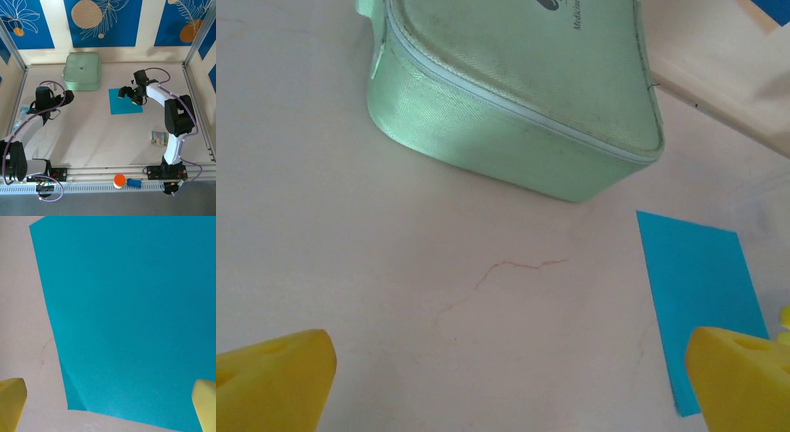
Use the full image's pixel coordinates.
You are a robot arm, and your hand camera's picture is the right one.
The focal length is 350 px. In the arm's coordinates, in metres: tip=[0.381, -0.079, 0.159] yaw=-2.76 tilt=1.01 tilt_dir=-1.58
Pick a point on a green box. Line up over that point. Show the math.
Green box: at (512, 90)
Where the gripper would land: (383, 370)
Offset right in the image: about 0.034 m
Offset up in the image: about 0.152 m
Image right, in the arm's axes = (cos(yaw), sin(yaw)) = (cos(-2.76), sin(-2.76)) = (-0.928, -0.372)
Image up, in the arm's axes = (-sin(yaw), cos(yaw)) = (0.372, -0.928)
Move = offset right * image right + offset up * image up = 0.034 * (-0.928, -0.372) + 0.152 * (0.372, -0.928) = (0.025, -0.154) m
Target = tip + move = (0.381, -0.079) + (0.025, -0.154) = (0.406, -0.233) m
Length of the move = sqrt(0.025^2 + (-0.154)^2) = 0.156 m
Lined up already (within 0.02 m)? 0.156 >= 0.02, so no
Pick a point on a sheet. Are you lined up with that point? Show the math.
Sheet: at (700, 288)
Where the gripper would land: (383, 370)
Offset right in the image: about 0.329 m
Offset up in the image: about 0.086 m
Image right, in the arm's axes = (cos(yaw), sin(yaw)) = (cos(-2.76), sin(-2.76)) = (-0.928, -0.372)
Image up, in the arm's axes = (-sin(yaw), cos(yaw)) = (0.372, -0.928)
Move = offset right * image right + offset up * image up = 0.329 * (-0.928, -0.372) + 0.086 * (0.372, -0.928) = (-0.273, -0.202) m
Target = tip + move = (0.381, -0.079) + (-0.273, -0.202) = (0.108, -0.281) m
Length of the move = sqrt((-0.273)^2 + (-0.202)^2) = 0.340 m
Lined up (within 0.02 m)? 0.340 >= 0.02, so no
